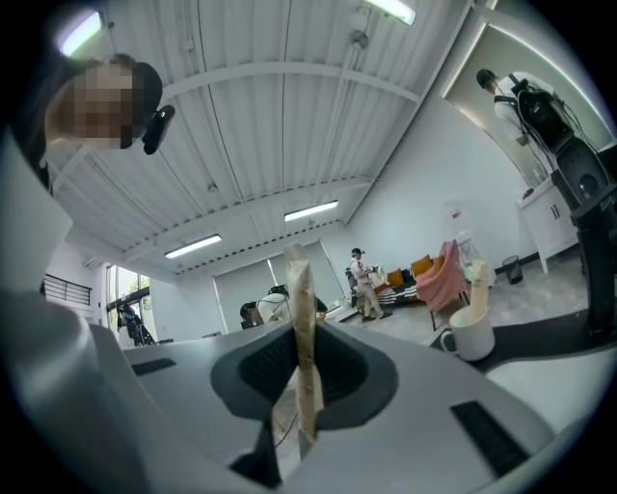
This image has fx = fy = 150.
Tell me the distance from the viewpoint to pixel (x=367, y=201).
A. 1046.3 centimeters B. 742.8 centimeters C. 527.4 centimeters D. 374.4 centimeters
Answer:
D
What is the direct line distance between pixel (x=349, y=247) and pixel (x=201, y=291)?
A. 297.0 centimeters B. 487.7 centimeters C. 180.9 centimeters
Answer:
B
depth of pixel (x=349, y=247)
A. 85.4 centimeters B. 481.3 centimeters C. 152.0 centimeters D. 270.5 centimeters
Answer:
B
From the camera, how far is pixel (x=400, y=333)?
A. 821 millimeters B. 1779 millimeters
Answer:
B
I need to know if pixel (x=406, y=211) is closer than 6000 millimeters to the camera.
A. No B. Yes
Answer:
B
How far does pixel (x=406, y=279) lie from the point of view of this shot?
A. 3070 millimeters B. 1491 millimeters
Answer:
A
